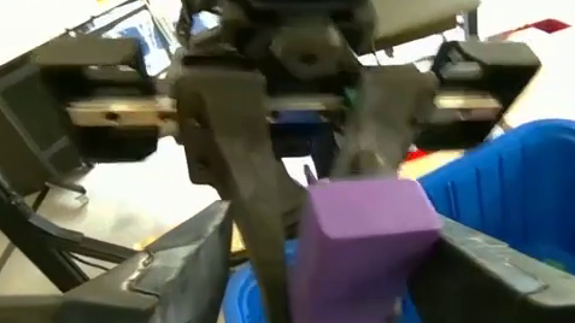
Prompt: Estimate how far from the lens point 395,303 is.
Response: 4.1 in

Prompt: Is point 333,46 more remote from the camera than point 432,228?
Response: Yes

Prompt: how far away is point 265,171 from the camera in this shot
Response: 5.0 in

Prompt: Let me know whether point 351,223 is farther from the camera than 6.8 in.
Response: No

